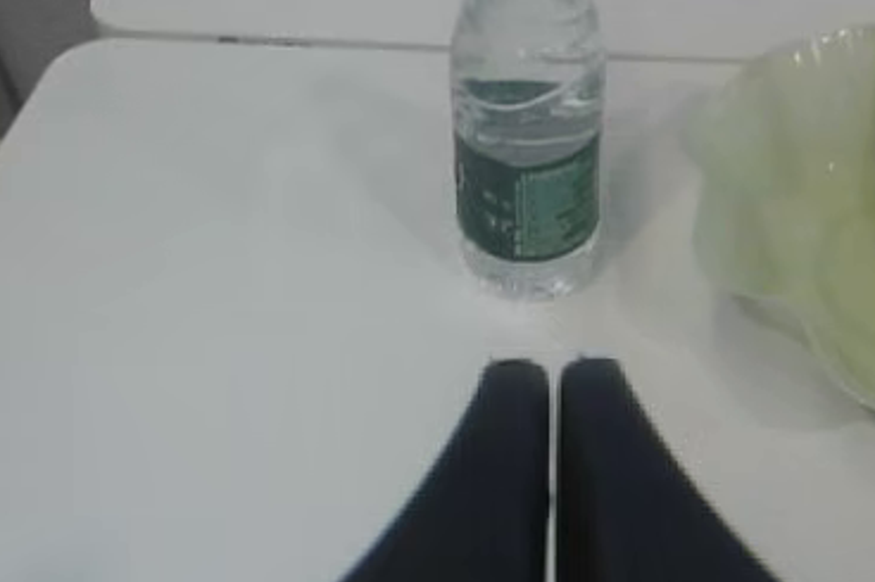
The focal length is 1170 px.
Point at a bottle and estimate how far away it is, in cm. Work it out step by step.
Location: (531, 115)
Opposite edges: (450, 84), (602, 84)
Apparent size = 602 − 450 = 152 px
Physical size ≈ 5.5 cm
Distance from the camera = focal length × physical size / apparent size = 1170 × 5.5 / 152 = 42.3 cm
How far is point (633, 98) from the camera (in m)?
0.579
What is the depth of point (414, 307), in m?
0.477
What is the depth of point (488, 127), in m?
0.417
